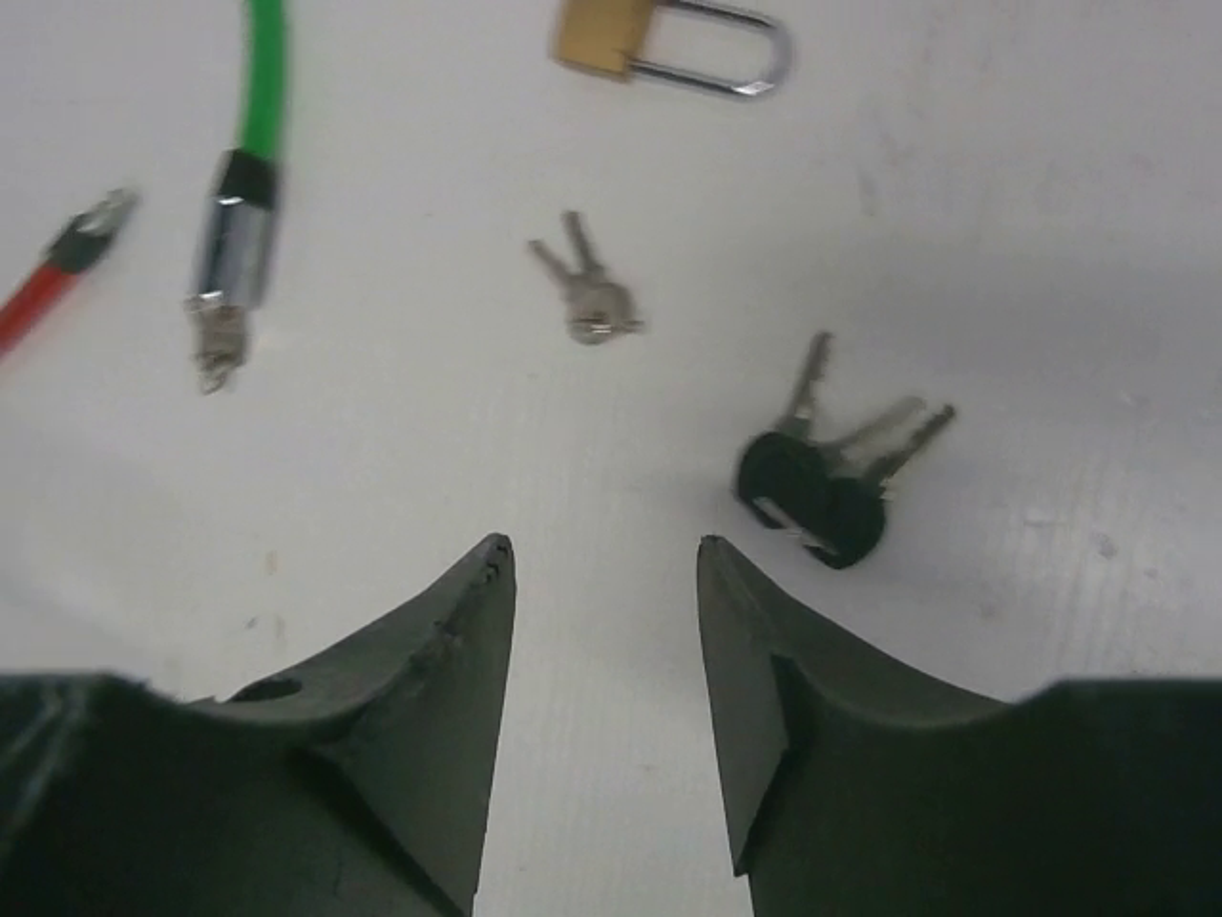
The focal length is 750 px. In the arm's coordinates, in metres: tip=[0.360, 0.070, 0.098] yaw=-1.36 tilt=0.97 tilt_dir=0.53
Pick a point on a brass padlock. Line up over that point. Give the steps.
Brass padlock: at (600, 37)
Where the gripper would land: (718, 528)
Gap right in the picture ≈ -0.033 m
Gap up in the picture ≈ 0.148 m
Picture right, in the arm's axes = (cos(yaw), sin(yaw)) = (cos(-1.36), sin(-1.36)) = (0.209, -0.978)
Picture up, in the arm's axes = (-sin(yaw), cos(yaw)) = (0.978, 0.209)
Move = gap right × picture right + gap up × picture up = -0.033 × (0.209, -0.978) + 0.148 × (0.978, 0.209) = (0.138, 0.063) m
New position = tip + move = (0.360, 0.070) + (0.138, 0.063) = (0.498, 0.133) m
Length of the move = √(0.138² + 0.063²) = 0.152 m
Lined up before moving (within 0.02 m)? 0.152 ≥ 0.02, so no
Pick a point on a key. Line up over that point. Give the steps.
Key: at (600, 304)
Where the gripper would land: (718, 528)
Gap right in the picture ≈ -0.037 m
Gap up in the picture ≈ 0.069 m
Picture right, in the arm's axes = (cos(yaw), sin(yaw)) = (cos(-1.36), sin(-1.36)) = (0.209, -0.978)
Picture up, in the arm's axes = (-sin(yaw), cos(yaw)) = (0.978, 0.209)
Move = gap right × picture right + gap up × picture up = -0.037 × (0.209, -0.978) + 0.069 × (0.978, 0.209) = (0.060, 0.051) m
New position = tip + move = (0.360, 0.070) + (0.060, 0.051) = (0.420, 0.121) m
Length of the move = √(0.060² + 0.051²) = 0.079 m
Lined up before moving (within 0.02 m)? 0.079 ≥ 0.02, so no
